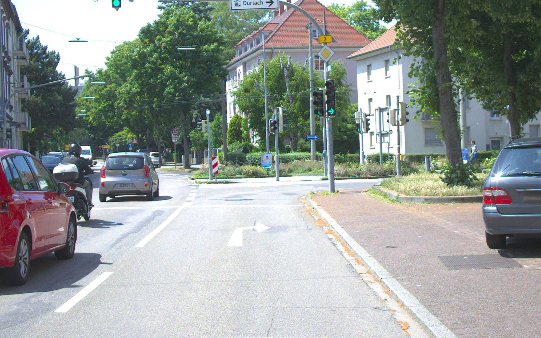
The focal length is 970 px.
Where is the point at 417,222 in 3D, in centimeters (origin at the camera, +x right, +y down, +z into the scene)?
(274, 105, 1780)

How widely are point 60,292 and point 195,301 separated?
5.80ft

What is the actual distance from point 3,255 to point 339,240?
6.99 m

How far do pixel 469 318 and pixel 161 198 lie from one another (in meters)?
21.1

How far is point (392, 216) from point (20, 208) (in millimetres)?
10387

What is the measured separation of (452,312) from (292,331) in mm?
1601

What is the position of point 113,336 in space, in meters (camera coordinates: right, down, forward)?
(-1.30, 1.42, 8.09)

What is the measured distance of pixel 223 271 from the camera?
1222cm

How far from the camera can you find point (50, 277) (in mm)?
11842

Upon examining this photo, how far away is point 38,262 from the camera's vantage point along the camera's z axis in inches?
446

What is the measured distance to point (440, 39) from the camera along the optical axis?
24.0 m

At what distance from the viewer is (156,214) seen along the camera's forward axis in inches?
905

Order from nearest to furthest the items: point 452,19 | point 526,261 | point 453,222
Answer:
point 526,261 < point 453,222 < point 452,19

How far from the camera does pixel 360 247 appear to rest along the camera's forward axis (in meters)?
14.6

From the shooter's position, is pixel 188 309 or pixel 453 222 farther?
pixel 453 222

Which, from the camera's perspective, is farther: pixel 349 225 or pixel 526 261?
pixel 349 225

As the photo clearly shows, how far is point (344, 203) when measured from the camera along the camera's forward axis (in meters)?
24.7

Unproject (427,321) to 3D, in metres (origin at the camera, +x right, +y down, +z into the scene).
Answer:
(1.41, 1.37, 8.53)

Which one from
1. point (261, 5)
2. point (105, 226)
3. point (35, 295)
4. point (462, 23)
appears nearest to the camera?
point (35, 295)

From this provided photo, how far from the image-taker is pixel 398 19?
2759 centimetres

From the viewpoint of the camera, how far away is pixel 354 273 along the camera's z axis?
11973 millimetres

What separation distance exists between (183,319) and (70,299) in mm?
1766

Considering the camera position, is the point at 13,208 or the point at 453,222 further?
the point at 453,222
